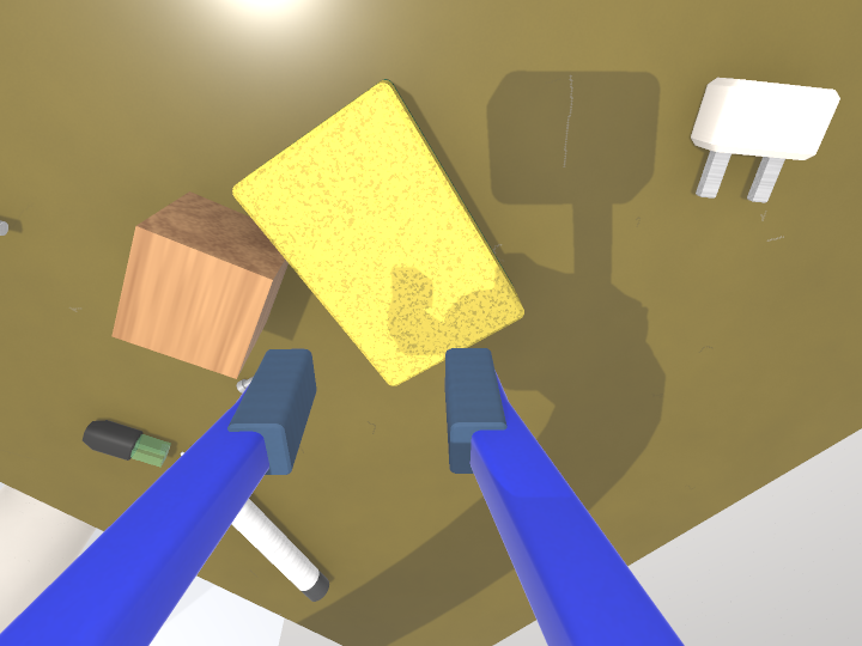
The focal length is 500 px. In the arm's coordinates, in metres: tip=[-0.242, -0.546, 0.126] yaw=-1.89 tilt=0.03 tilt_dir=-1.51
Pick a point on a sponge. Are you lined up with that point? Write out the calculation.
Sponge: at (382, 236)
Where the gripper would land: (391, 238)
Gap right in the image ~ -0.003 m
Gap up in the image ~ 0.001 m
Image right, in the arm's axes = (cos(yaw), sin(yaw)) = (cos(-1.89), sin(-1.89)) = (-0.314, -0.949)
Image up, in the arm's axes = (-sin(yaw), cos(yaw)) = (0.949, -0.314)
Move = gap right * image right + gap up * image up = -0.003 * (-0.314, -0.949) + 0.001 * (0.949, -0.314) = (0.002, 0.003) m
Target = tip + move = (-0.242, -0.546) + (0.002, 0.003) = (-0.240, -0.543) m
Length of the move = sqrt(0.002**2 + 0.003**2) = 0.004 m
Lined up (within 0.02 m)? 0.004 < 0.02, so yes
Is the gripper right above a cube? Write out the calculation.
Cube: at (199, 285)
Where the gripper would land: (391, 238)
Gap right in the image ~ -0.067 m
Gap up in the image ~ -0.010 m
Image right, in the arm's axes = (cos(yaw), sin(yaw)) = (cos(-1.89), sin(-1.89)) = (-0.314, -0.949)
Image up, in the arm's axes = (-sin(yaw), cos(yaw)) = (0.949, -0.314)
Move = gap right * image right + gap up * image up = -0.067 * (-0.314, -0.949) + (-0.010) * (0.949, -0.314) = (0.012, 0.067) m
Target = tip + move = (-0.242, -0.546) + (0.012, 0.067) = (-0.230, -0.479) m
Length of the move = sqrt(0.012**2 + 0.067**2) = 0.068 m
Lined up (within 0.02 m)? 0.068 >= 0.02, so no
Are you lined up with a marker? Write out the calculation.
Marker: at (280, 550)
Where the gripper would land: (391, 238)
Gap right in the image ~ -0.073 m
Gap up in the image ~ -0.193 m
Image right, in the arm's axes = (cos(yaw), sin(yaw)) = (cos(-1.89), sin(-1.89)) = (-0.314, -0.949)
Image up, in the arm's axes = (-sin(yaw), cos(yaw)) = (0.949, -0.314)
Move = gap right * image right + gap up * image up = -0.073 * (-0.314, -0.949) + (-0.193) * (0.949, -0.314) = (-0.160, 0.130) m
Target = tip + move = (-0.242, -0.546) + (-0.160, 0.130) = (-0.402, -0.416) m
Length of the move = sqrt((-0.160)**2 + 0.130**2) = 0.206 m
Lined up (within 0.02 m)? 0.206 >= 0.02, so no
